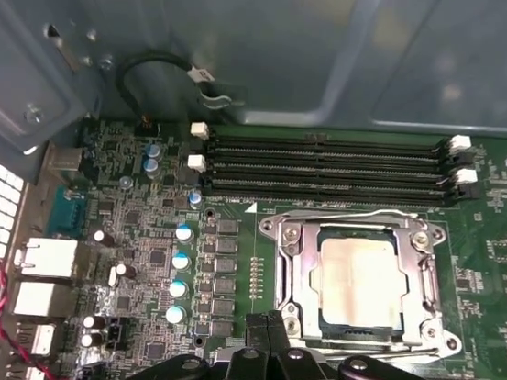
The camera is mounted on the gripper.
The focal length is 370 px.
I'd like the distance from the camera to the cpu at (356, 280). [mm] It's about 183 mm away.
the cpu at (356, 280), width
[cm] Approximately 4.8 cm.
